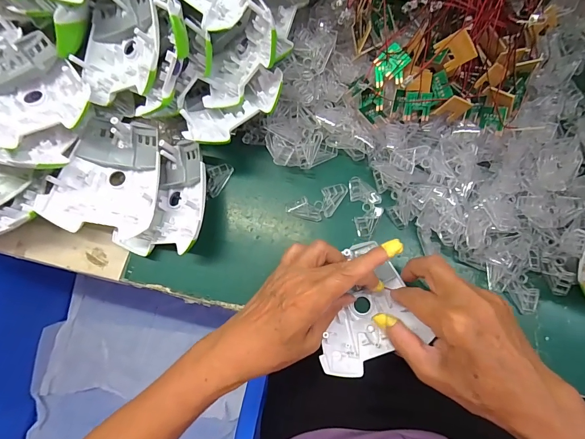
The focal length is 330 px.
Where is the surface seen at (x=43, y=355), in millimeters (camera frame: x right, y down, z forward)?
(-479, 264, 695)

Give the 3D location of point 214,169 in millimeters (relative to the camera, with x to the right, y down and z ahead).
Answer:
(-81, -53, 358)

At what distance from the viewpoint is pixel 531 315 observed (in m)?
0.304

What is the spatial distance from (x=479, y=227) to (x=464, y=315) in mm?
111

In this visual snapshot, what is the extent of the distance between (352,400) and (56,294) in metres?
0.595

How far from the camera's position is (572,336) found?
0.983 feet

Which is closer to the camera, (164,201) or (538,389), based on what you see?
(538,389)

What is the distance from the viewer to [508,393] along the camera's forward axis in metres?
0.207

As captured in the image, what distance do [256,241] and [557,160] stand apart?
310 millimetres

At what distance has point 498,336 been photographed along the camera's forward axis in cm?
21.4

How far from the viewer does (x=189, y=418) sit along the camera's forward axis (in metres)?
0.257

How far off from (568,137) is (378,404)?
38.1 centimetres

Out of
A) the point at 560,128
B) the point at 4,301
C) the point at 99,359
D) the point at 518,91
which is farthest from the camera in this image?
the point at 99,359

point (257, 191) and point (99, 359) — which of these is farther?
point (99, 359)

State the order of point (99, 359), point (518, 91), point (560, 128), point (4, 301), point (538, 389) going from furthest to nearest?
1. point (99, 359)
2. point (4, 301)
3. point (560, 128)
4. point (518, 91)
5. point (538, 389)

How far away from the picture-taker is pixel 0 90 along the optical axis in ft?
1.074

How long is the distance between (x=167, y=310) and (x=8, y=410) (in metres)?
0.299

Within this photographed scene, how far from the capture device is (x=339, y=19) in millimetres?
335

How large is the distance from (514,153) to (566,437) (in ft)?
0.764

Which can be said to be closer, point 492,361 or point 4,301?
point 492,361

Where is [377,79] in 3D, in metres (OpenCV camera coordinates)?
(0.079, -0.129, 0.301)

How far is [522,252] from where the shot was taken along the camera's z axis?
0.304 m

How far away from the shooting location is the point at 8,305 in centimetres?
60.6
